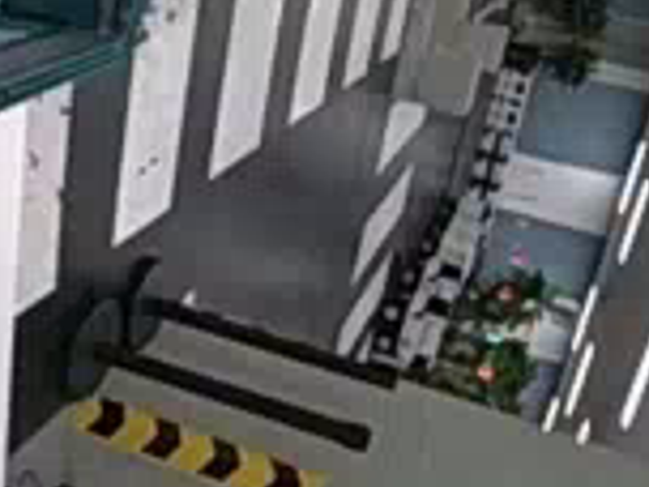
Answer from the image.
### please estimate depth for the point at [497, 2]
9.54 metres

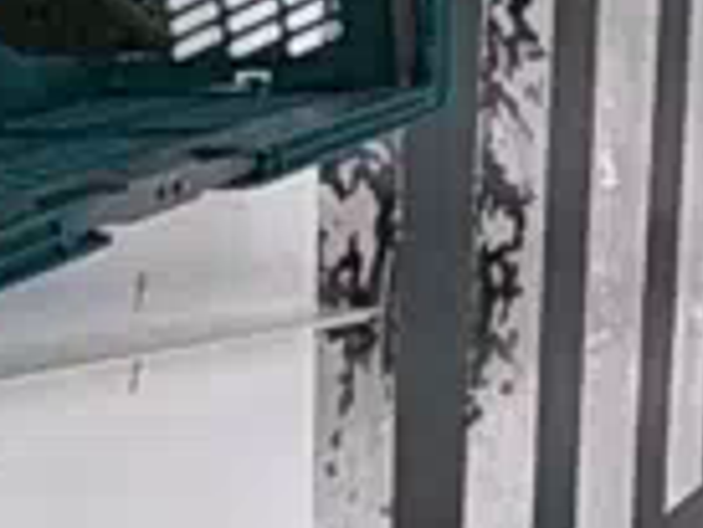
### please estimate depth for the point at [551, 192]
2.85 metres

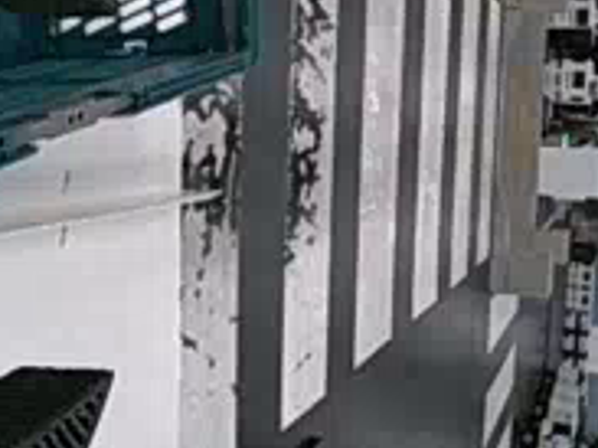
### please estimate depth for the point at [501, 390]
7.64 metres

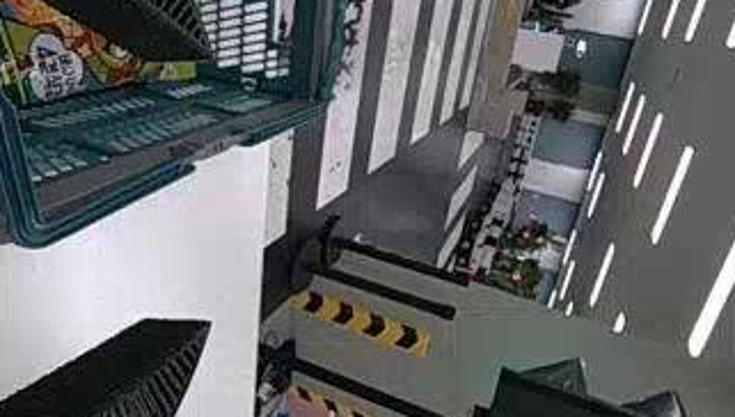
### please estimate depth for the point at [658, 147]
7.29 metres

